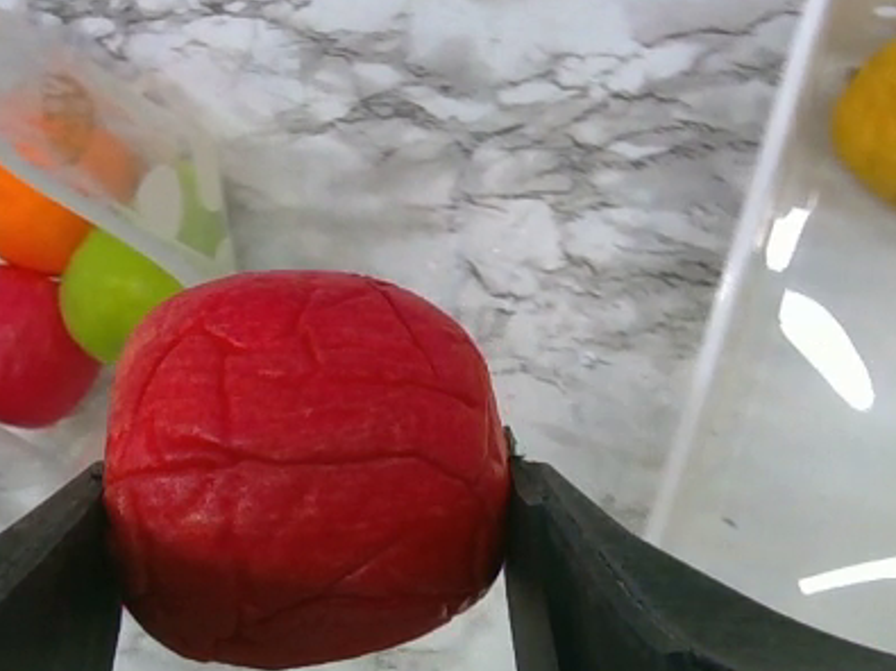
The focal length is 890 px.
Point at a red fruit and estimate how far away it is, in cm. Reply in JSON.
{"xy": [307, 449], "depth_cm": 11.5}
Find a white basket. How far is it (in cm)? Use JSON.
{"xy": [863, 479], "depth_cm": 31.7}
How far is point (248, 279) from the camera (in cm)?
13.3
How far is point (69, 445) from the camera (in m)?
0.449
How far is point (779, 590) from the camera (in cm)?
32.8
